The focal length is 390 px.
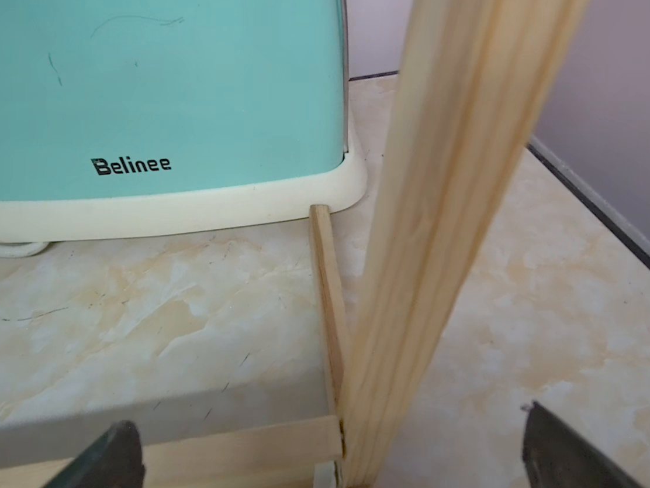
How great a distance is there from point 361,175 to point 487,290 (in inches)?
4.25

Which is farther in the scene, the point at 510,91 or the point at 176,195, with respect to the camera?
the point at 176,195

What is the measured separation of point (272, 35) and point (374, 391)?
0.164 m

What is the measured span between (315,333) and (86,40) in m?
0.183

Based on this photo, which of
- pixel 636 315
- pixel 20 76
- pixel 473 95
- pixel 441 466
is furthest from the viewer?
pixel 636 315

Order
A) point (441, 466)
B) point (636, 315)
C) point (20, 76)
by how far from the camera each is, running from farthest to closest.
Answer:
point (636, 315), point (20, 76), point (441, 466)

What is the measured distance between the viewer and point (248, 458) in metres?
0.154

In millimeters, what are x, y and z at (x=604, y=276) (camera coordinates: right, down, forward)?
(174, 18, 242)

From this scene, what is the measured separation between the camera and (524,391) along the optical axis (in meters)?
0.200

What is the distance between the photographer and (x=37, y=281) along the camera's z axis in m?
0.254

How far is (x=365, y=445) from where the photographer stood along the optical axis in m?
0.141

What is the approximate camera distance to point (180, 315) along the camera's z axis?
9.23 inches

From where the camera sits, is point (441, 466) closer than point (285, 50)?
Yes

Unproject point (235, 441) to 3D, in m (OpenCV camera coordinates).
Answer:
(-0.033, 0.068, 0.153)

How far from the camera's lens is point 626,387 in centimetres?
19.9

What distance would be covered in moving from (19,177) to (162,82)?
0.355ft

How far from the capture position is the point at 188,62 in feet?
0.658

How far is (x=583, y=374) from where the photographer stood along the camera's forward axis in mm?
204

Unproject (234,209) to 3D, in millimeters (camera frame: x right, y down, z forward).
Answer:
(-59, -22, 260)

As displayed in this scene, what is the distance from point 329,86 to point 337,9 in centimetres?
3.7

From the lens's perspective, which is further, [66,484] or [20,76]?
[20,76]

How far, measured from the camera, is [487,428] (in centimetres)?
18.8

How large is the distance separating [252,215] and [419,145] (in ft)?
0.673
